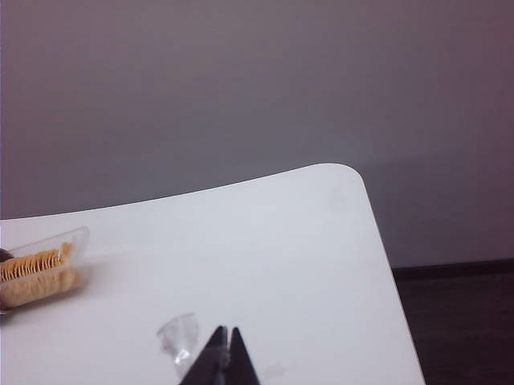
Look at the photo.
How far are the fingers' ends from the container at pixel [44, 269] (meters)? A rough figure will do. The container at pixel [44, 269] sits 0.34 m from the gripper's fingertips.
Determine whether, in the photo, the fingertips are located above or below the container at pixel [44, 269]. The fingertips appear below the container at pixel [44, 269] in the photo.
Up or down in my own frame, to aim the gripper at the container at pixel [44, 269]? To aim directly at the container at pixel [44, 269], the end effector must shift, in its own frame, down.
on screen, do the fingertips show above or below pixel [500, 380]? The fingertips appear above pixel [500, 380] in the photo.
